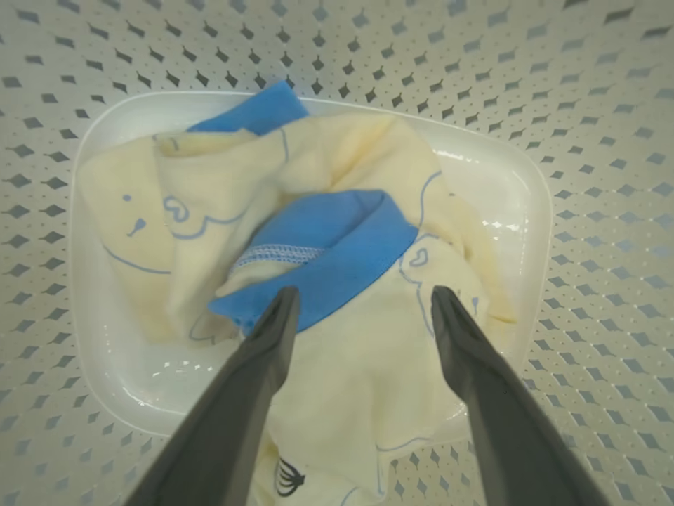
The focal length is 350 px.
1. Tell me the distance from the viewpoint to the spot at pixel <531, 230>. I need it in cm.
Around 16.8 cm.
2. What is the distance between the camera and the spot at pixel <361, 247>? I need it in cm.
Around 13.9 cm.
3. what is distance of the spot at pixel <344, 288> to the camera
I need it in cm.
Around 13.9 cm.
4. At what distance from the camera does the spot at pixel <88, 303> appear? I need it in cm.
Around 20.2 cm.
